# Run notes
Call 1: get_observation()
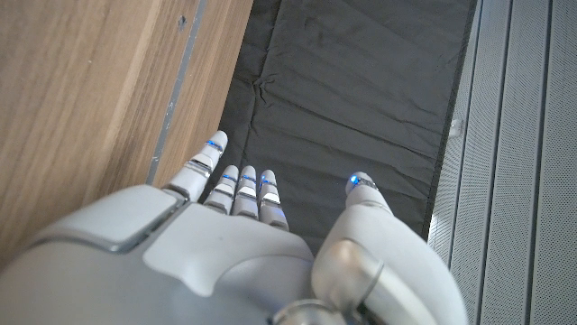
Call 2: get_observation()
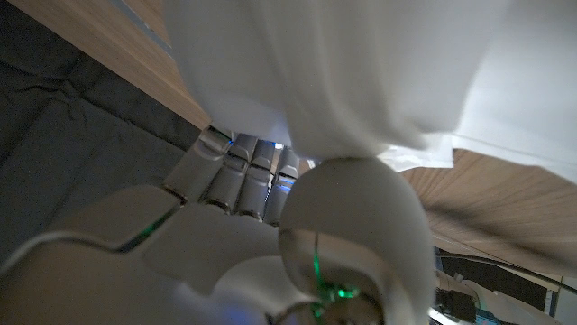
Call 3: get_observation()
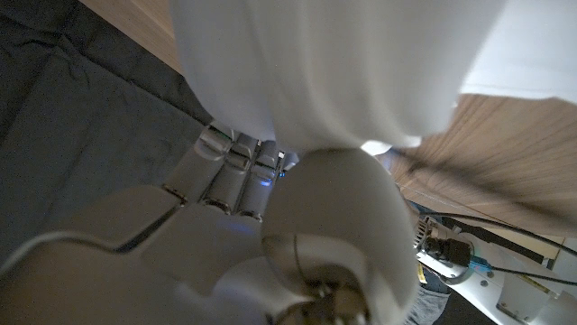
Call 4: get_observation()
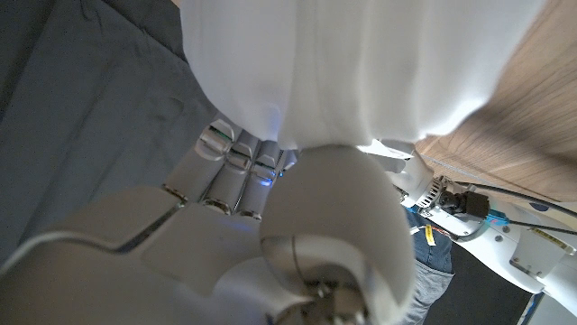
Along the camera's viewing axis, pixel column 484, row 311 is 145.7 cm out.
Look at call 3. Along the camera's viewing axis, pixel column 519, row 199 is 25.9 cm out.
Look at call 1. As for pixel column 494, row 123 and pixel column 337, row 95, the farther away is pixel column 494, row 123.
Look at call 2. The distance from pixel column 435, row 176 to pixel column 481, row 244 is 29.1 cm.
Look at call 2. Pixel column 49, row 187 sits 40.8 cm from the camera.
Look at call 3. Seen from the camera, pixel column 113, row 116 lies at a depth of 45.8 cm.
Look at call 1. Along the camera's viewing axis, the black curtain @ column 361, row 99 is 73.3 cm out.
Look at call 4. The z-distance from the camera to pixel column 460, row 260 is 151.5 cm.
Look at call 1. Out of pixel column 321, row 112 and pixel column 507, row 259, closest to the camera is pixel column 321, row 112.
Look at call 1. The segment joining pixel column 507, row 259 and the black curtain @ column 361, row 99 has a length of 118.3 cm.
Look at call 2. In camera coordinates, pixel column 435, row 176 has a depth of 17.9 cm.
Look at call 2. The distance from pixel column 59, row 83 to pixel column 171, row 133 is 21.4 cm.
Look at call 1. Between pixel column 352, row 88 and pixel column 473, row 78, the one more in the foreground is pixel column 352, row 88.
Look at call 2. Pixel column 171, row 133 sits 54.1 cm from the camera.
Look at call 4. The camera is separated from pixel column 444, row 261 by 107.0 cm.
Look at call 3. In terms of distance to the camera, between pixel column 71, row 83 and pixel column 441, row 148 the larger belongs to pixel column 71, row 83.
